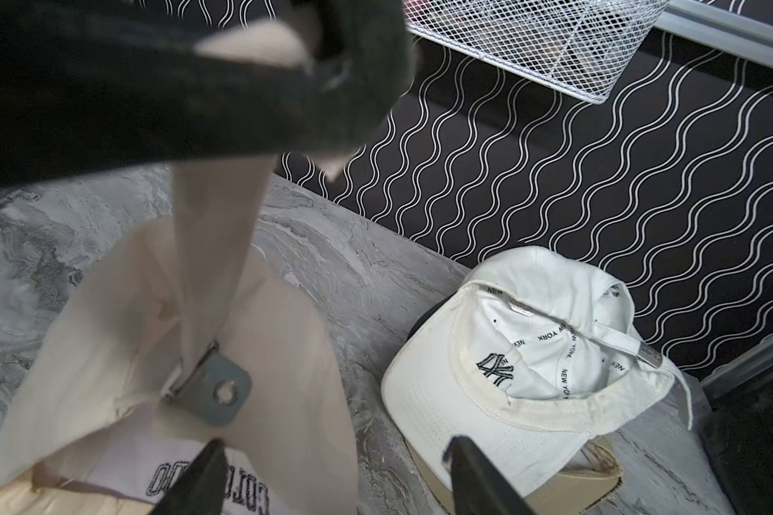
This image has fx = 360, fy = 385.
[request] Looking down the gripper's axis, how far ahead of the tips is the white cap seen at (x=535, y=386) (centimetres)?
[reply] 21.3cm
[request] Looking at this frame, should the TCP go left to align with the white cap seen at (x=535, y=386)? True or false?
[reply] false
